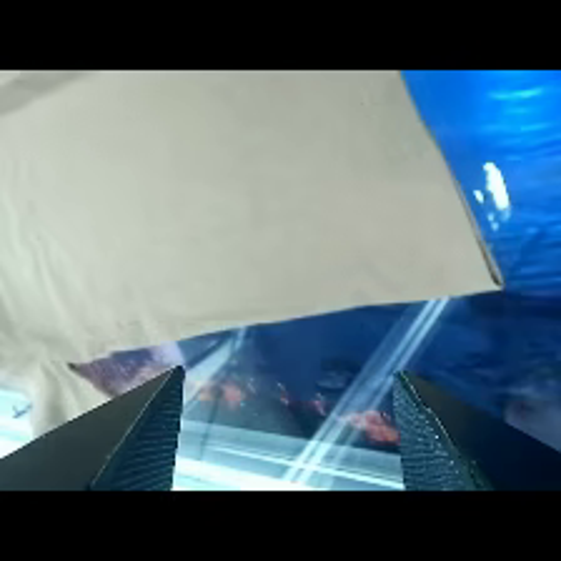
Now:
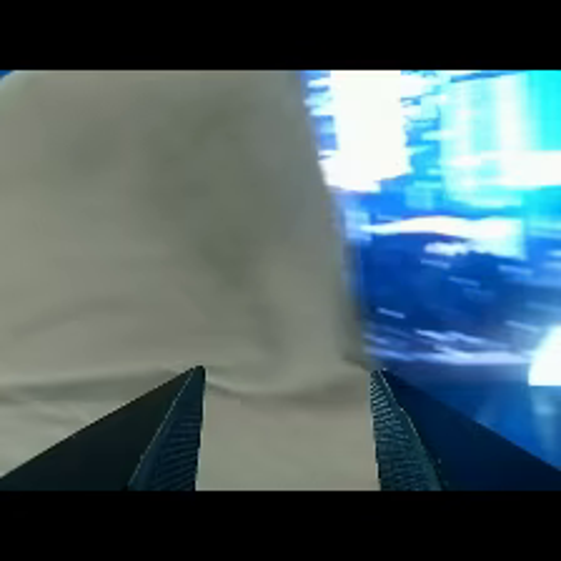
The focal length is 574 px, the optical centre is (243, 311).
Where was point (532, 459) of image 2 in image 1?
on the gripper
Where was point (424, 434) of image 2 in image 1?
on the gripper
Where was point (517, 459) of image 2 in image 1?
on the gripper
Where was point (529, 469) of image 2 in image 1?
on the gripper
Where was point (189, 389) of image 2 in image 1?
on the gripper
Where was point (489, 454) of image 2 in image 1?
on the gripper
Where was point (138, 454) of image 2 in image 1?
on the gripper
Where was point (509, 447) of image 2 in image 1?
on the gripper
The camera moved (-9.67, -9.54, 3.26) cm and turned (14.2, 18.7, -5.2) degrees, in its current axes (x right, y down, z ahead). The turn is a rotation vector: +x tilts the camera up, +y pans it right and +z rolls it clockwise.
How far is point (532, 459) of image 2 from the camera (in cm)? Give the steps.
Same point in image 1: it moves with the camera, so can't triangulate
Estimated depth ≈ 11.5 cm
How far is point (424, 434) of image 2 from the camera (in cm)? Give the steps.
Same point in image 1: it moves with the camera, so can't triangulate
Estimated depth ≈ 14.0 cm
